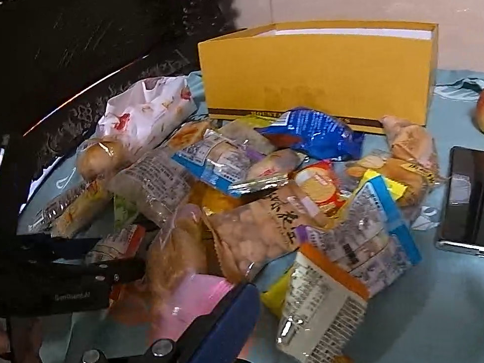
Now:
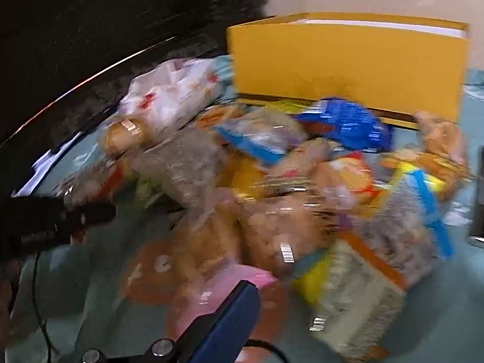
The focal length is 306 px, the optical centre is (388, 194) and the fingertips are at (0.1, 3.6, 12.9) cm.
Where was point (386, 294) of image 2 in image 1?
[348, 304]
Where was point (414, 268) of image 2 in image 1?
[378, 277]
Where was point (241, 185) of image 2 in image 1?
[210, 201]
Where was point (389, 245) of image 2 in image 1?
[352, 255]
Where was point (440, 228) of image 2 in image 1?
[406, 234]
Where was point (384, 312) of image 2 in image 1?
[346, 323]
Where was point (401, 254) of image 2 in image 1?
[364, 264]
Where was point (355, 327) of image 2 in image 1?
[317, 339]
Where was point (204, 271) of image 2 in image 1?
[170, 286]
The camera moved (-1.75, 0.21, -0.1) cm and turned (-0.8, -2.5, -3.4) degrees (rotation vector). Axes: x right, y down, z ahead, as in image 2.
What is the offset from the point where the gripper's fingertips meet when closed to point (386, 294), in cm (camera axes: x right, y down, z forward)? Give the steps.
Match in image 1: (348, 304)
Lens distortion: too large to triangulate
Depth by eye ≈ 16.4 cm
Right of the camera ≈ -0.1 cm
Down from the camera ≈ 5.6 cm
From the fingertips = (right, down, depth) - fingertips = (-0.1, 5.6, 16.4) - (0.1, 3.6, 12.9) = (-0.2, 2.0, 3.5) cm
If I closed now, would that point be between the fingertips? no
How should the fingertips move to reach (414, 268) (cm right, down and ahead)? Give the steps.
Match in image 1: (378, 277)
Lens distortion: small
Corrected for the turn = (378, 277) rotated by (0.8, 2.5, 3.4) degrees = (387, 272)
Parallax in x = 387 - 414 = -27 px
Pixels from centre = 387 - 388 = -1 px
Depth = (focal length · move right - pixels from centre · move ahead) / parallax = (306 · (-1.75) - (-1) · (-0.1)) / (-27) = (-535.5 - 0.1) / (-27) = -535.6 / (-27) = 19.8 cm
Right of the camera ≈ 1.7 cm
Down from the camera ≈ 5.0 cm
From the fingertips = (right, down, depth) - fingertips = (1.7, 5.0, 19.8) - (0.1, 3.6, 12.9) = (1.6, 1.4, 6.9) cm
If I closed now, would that point be between the fingertips? no
